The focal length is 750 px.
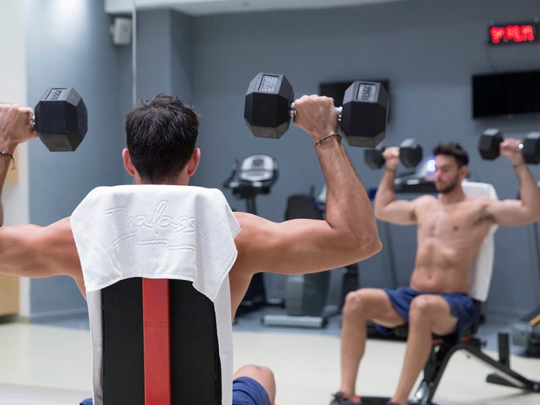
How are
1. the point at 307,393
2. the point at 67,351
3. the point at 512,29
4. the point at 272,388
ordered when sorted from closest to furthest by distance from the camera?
the point at 272,388, the point at 307,393, the point at 67,351, the point at 512,29

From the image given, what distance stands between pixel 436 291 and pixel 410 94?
3234 mm

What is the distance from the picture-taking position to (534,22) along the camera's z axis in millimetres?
6424

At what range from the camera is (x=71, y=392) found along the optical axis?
13.3 ft

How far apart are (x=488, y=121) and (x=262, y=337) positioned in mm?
2795

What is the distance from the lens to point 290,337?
19.6 feet

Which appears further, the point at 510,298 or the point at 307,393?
the point at 510,298

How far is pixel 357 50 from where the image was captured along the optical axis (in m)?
7.18

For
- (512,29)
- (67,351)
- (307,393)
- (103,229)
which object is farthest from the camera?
(512,29)

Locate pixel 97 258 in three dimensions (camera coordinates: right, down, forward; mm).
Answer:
(-373, 121, 1626)

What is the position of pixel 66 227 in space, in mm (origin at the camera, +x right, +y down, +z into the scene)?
(-484, 59, 1781)

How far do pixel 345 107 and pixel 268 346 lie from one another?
4.05 meters

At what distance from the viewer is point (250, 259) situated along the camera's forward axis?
1.77m

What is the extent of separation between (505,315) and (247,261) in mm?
5475

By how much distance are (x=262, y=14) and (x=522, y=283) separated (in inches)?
138

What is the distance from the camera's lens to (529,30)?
253 inches

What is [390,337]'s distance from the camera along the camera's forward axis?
5.95 metres

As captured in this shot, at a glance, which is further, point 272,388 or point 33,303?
point 33,303

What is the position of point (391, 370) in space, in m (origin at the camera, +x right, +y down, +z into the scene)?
(0.78, 1.08, 4.85)

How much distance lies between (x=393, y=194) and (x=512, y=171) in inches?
98.1

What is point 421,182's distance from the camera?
19.8 feet

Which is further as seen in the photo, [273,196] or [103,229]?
[273,196]

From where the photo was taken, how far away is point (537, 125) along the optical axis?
6.52 metres
